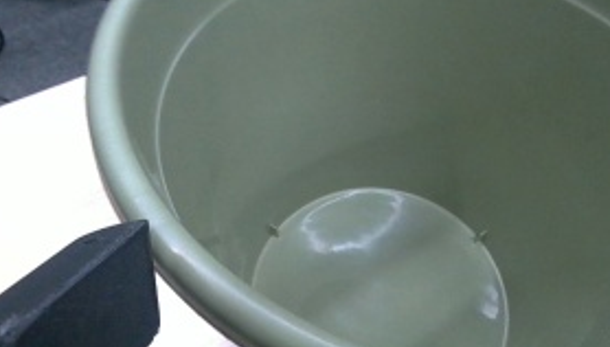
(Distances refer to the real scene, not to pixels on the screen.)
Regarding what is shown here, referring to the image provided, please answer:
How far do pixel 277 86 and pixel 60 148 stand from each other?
0.819 ft

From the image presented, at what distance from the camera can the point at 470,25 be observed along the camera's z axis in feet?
0.650

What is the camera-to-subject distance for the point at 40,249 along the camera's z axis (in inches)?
12.75

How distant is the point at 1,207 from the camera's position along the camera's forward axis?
0.345 meters

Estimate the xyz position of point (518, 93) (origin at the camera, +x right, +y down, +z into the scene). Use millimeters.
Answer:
(91, -34, 198)

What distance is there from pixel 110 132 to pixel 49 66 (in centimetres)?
156.2

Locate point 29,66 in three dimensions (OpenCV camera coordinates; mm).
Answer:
(-799, -308, 1477)

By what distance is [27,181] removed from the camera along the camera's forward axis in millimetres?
359

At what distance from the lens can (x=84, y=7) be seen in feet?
5.408

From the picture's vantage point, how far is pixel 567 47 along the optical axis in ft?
0.615

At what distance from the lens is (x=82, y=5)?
165.9 centimetres

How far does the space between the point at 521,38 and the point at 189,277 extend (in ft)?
0.552

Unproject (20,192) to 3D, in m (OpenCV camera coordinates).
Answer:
(-0.200, 0.014, 0.352)

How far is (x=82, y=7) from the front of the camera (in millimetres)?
1648

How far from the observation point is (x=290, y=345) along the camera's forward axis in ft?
0.280

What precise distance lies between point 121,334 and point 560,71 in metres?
0.188
